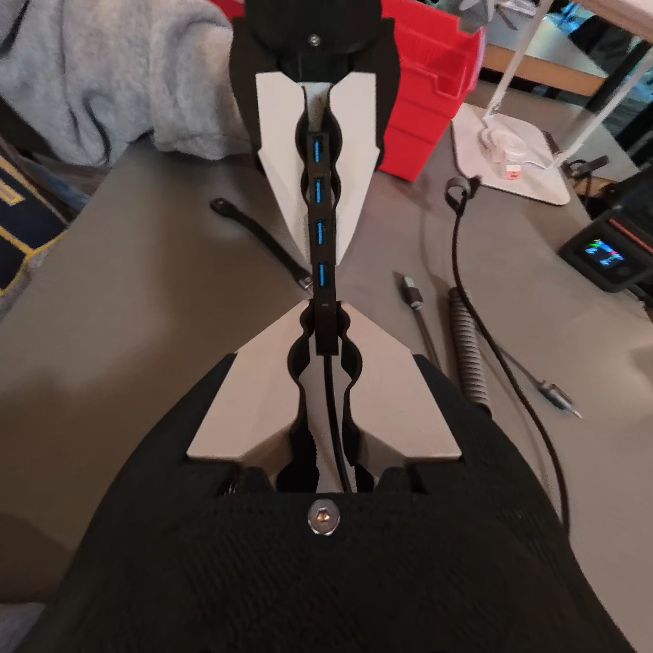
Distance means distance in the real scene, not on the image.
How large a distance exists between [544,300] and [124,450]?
0.384m

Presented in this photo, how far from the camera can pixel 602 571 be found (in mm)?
177

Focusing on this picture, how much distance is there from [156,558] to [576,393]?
1.030ft

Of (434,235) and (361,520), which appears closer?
(361,520)

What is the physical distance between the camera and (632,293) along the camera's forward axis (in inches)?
12.49

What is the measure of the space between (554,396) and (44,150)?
50.9 cm

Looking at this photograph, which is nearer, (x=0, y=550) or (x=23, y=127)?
(x=0, y=550)

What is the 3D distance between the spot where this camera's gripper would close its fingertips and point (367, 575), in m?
0.122

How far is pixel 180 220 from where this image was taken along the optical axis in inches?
9.91

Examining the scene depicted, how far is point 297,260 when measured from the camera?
0.831 feet

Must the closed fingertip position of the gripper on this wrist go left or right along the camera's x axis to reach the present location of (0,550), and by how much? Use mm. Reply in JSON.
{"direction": "left", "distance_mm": 160}

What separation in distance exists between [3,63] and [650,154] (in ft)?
9.084

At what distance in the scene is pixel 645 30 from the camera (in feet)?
0.878

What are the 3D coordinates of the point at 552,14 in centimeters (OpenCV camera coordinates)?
(239.1, -330.5, 289.9)

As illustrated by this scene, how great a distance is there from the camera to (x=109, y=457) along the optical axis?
160mm

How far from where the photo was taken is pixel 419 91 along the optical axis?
10.16 inches

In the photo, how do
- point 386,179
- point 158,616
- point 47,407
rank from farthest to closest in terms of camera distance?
1. point 386,179
2. point 47,407
3. point 158,616

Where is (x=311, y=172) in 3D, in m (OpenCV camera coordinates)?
(-0.007, -0.075, 0.133)

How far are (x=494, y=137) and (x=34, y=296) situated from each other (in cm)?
57.5

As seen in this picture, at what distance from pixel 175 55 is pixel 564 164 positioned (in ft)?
1.814

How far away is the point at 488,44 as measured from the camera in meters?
0.507

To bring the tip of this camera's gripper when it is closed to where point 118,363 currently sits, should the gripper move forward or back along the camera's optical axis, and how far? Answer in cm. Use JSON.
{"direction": "forward", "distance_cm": 3.2}

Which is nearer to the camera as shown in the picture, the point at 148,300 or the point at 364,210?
the point at 148,300

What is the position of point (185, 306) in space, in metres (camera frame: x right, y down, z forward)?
(-0.110, -0.016, 0.213)

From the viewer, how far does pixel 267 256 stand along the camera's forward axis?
0.820ft

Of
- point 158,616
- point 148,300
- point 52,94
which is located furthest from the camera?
point 52,94

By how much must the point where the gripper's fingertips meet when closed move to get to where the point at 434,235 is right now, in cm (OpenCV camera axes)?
(12.0, -8.9, 15.2)
